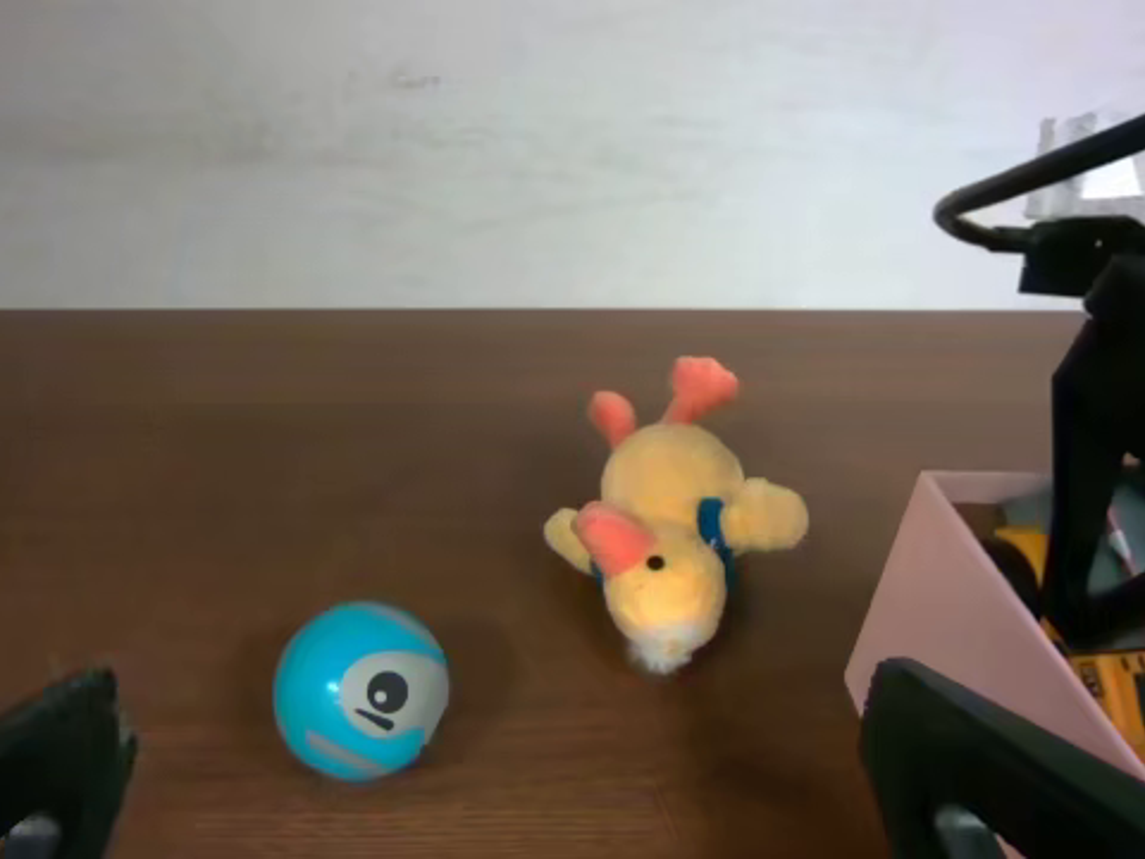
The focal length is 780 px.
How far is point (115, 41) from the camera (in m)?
0.51
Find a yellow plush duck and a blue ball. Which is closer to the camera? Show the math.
Yellow plush duck: at (678, 516), depth ~ 32.6 cm
Blue ball: at (361, 681), depth ~ 24.0 cm
Comparison: 24.0 < 32.6
Closer to the camera: blue ball
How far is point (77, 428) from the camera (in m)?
0.46
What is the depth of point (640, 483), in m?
0.34
